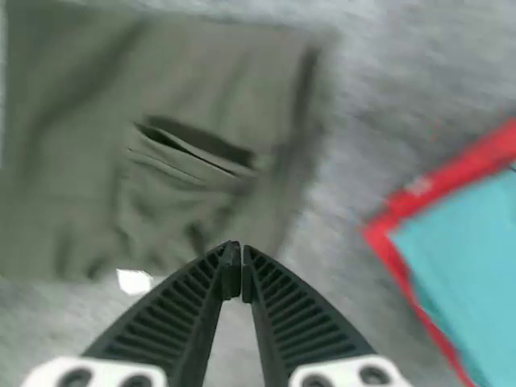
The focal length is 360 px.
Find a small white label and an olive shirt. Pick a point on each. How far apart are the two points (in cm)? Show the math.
Small white label: pixel (133, 280), depth ≈ 23.5 cm
Olive shirt: pixel (121, 160), depth ≈ 21.8 cm
Offset across the image ≈ 7.5 cm
Depth offset = 23.5 − 21.8 = 1.7 cm
Total distance = √(offset across the image² + depth offset²) = √(7.5² + 1.7²) = 7.7 cm
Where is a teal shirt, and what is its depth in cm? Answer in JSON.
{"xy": [460, 273], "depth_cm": 18.2}
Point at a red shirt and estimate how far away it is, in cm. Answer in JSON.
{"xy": [419, 194], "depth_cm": 20.5}
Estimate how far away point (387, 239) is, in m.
0.202
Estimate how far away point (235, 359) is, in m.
0.241
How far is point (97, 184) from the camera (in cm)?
21.7
